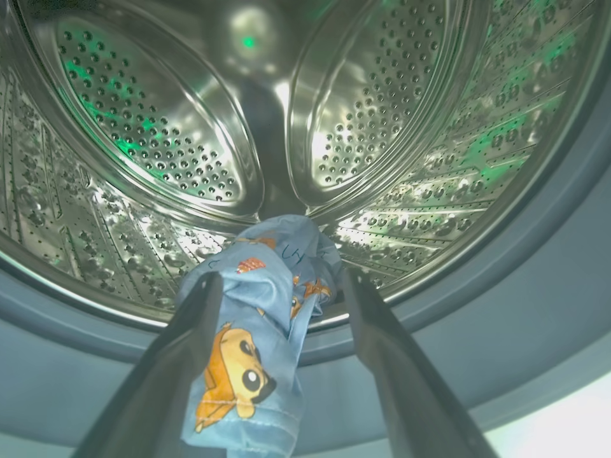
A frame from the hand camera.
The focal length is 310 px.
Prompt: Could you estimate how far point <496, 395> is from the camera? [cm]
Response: About 12.4 cm

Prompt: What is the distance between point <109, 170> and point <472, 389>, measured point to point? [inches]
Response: About 16.6 in

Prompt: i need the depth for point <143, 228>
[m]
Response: About 0.378 m

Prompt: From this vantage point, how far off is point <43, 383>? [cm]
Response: About 13.4 cm

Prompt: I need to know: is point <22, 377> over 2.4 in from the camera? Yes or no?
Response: Yes

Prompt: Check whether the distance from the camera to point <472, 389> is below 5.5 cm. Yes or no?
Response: No

